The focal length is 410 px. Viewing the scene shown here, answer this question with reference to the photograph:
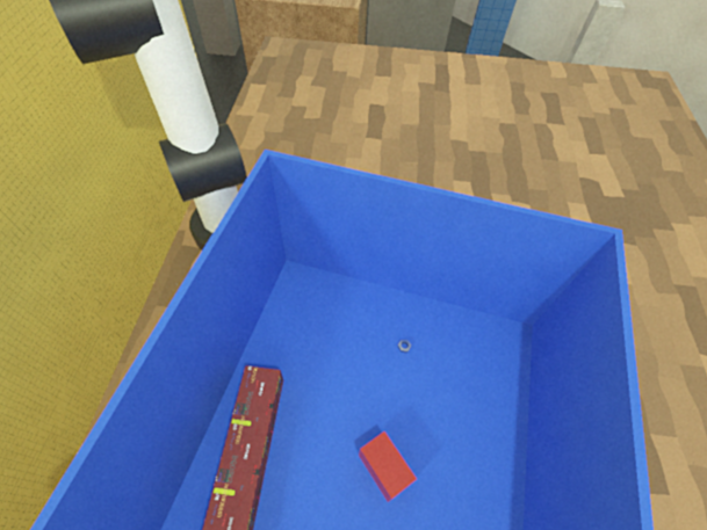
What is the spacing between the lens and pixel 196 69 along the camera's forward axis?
1.605 ft

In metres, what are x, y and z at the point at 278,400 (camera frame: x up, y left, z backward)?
(-0.172, 0.095, -0.523)

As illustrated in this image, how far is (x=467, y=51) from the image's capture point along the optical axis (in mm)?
2484

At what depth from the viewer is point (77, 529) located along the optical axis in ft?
1.01

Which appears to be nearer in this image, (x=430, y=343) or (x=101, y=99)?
(x=430, y=343)

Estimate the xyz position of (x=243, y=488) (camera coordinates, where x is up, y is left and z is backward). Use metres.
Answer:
(-0.240, 0.118, -0.444)

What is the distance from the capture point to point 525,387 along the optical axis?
22.03 inches

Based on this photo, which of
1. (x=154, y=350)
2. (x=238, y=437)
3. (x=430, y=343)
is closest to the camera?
(x=154, y=350)

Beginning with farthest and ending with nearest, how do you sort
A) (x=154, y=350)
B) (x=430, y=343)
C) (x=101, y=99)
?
1. (x=101, y=99)
2. (x=430, y=343)
3. (x=154, y=350)

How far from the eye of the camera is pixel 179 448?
0.45 metres

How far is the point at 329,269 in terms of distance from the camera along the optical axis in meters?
0.65

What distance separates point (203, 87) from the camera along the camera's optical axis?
50.5 centimetres

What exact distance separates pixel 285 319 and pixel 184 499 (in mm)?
247

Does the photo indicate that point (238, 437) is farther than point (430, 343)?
No

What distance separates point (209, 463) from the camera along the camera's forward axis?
0.49 m

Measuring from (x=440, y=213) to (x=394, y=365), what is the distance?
221 millimetres

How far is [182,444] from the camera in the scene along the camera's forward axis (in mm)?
453

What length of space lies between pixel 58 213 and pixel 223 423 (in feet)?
1.55

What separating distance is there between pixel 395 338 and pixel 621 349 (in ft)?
0.94

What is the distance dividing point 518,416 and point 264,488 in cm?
32.7

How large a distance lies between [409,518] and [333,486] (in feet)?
0.30

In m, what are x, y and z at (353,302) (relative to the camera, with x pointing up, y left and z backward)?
(-0.056, 0.000, -0.623)

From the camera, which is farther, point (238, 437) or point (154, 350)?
point (238, 437)
